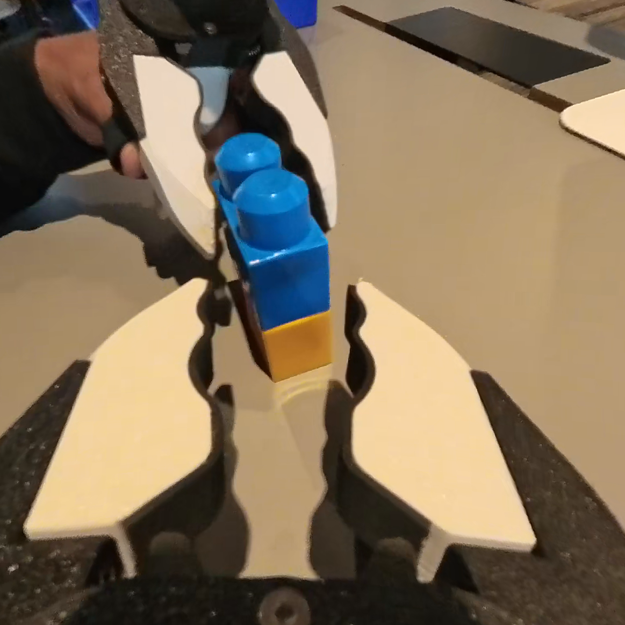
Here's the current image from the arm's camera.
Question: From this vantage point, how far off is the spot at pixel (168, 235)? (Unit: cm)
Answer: 29.2

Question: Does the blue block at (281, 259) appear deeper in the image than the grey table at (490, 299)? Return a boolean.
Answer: False

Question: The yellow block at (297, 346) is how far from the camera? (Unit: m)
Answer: 0.194

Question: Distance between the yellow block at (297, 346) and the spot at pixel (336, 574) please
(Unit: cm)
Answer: 8.8

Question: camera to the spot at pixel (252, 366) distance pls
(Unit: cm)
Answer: 21.5

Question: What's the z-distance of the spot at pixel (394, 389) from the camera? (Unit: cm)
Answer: 8.6

